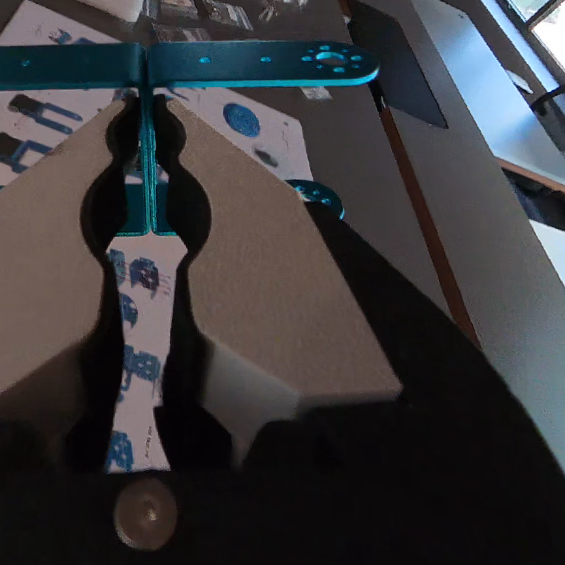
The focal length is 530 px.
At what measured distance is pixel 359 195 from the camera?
50.4cm

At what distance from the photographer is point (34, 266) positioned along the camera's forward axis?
7.8 cm

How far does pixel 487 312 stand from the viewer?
52.1 centimetres

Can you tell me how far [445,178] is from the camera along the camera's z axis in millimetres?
610

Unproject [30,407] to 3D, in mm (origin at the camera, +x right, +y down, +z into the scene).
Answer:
(-32, 15, 66)

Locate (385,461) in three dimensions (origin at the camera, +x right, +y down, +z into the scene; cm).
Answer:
(1.0, 1.8, 6.9)

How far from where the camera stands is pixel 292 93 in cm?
53.3

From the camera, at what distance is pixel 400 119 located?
24.72 inches

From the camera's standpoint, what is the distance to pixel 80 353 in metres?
0.070

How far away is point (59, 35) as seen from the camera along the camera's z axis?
380 millimetres

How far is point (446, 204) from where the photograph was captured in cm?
58.4

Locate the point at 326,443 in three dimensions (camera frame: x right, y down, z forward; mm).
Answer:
(4, 17, 70)
